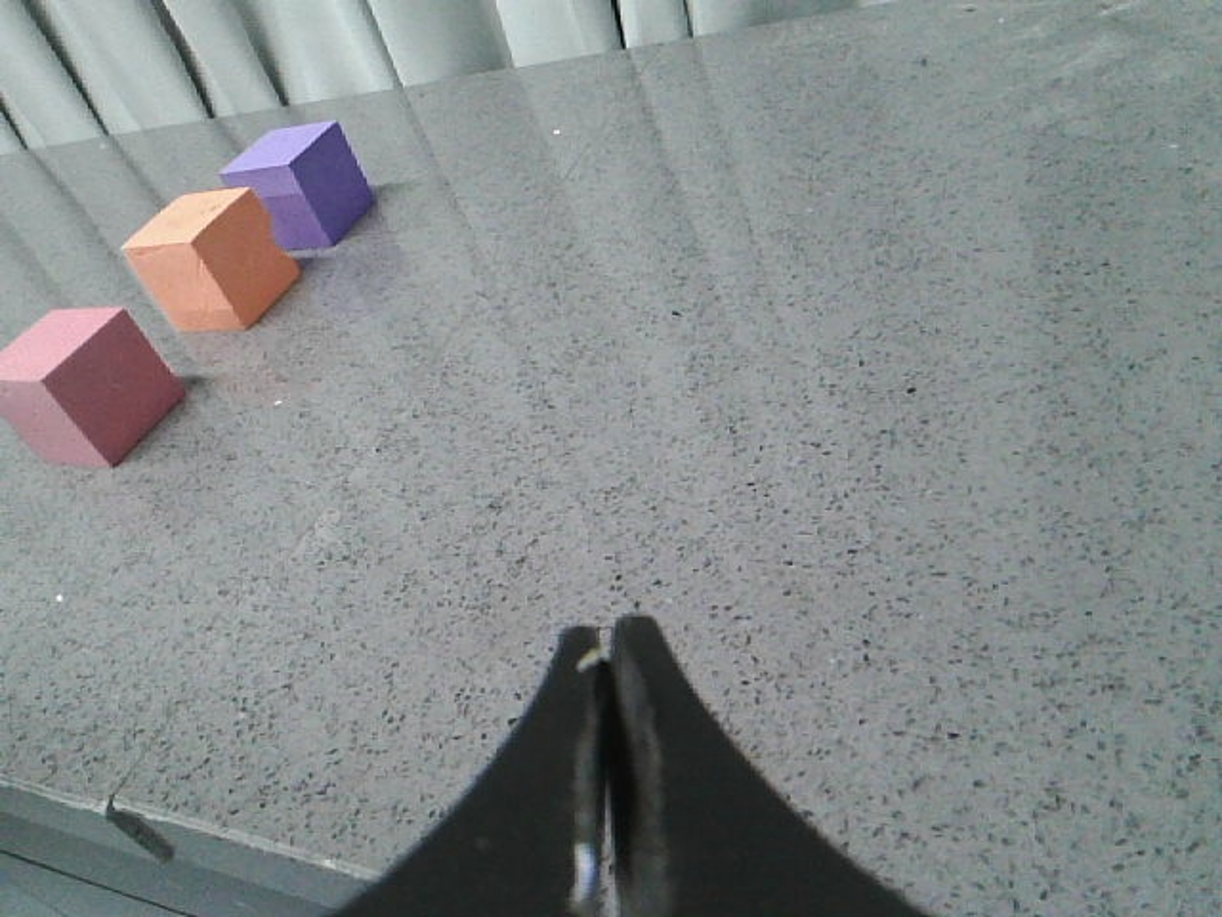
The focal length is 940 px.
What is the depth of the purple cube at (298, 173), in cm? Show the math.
Physical size: about 7.9 cm
Edge pixels: (265, 136), (348, 228)
Size in pixels = sqrt((348 - 265)^2 + (228 - 136)^2) = 124 px
Distance = focal length * physical size / size in pixels = 940 * 7.9 / 124 = 59.9 cm
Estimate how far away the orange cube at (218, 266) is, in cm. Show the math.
Physical size: about 8.6 cm
Edge pixels: (174, 203), (256, 320)
Size in pixels = sqrt((256 - 174)^2 + (320 - 203)^2) = 143 px
Distance = focal length * physical size / size in pixels = 940 * 8.6 / 143 = 56.5 cm
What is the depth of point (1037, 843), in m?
0.23
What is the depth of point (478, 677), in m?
0.32
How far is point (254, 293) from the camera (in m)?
0.57
